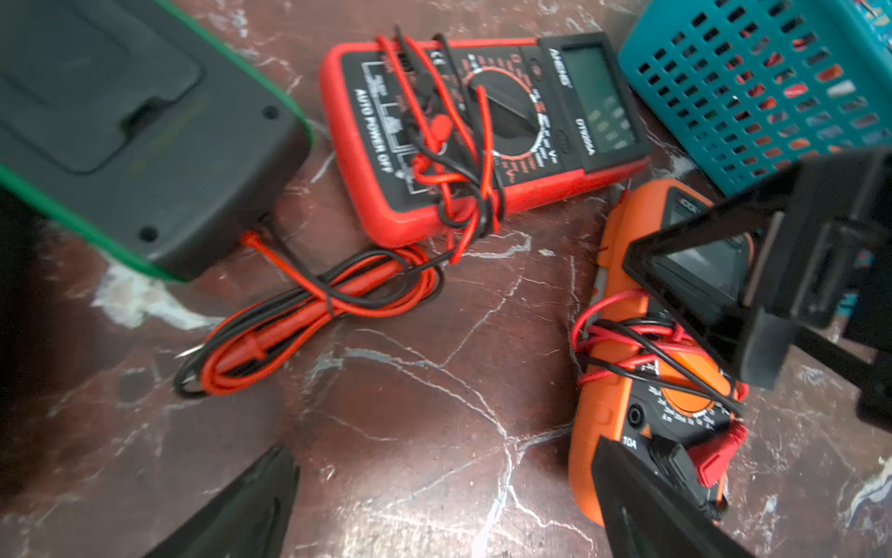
With respect to the gripper, is the orange multimeter at 633,411 located on the left or on the right?
Answer:
Easy: right.
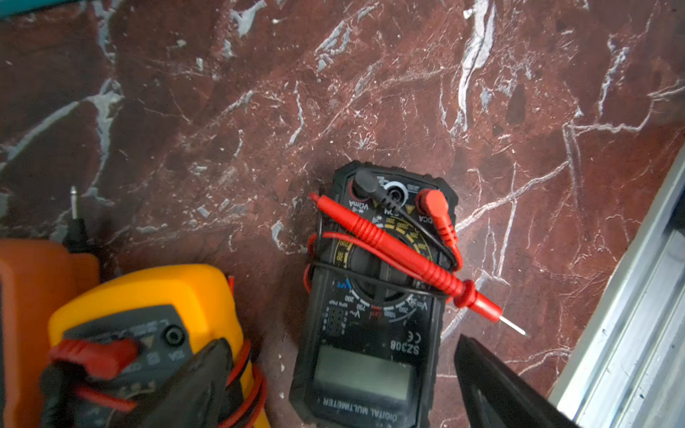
With respect to the gripper, is the yellow multimeter located on the left or on the right?
Answer:
Easy: left.
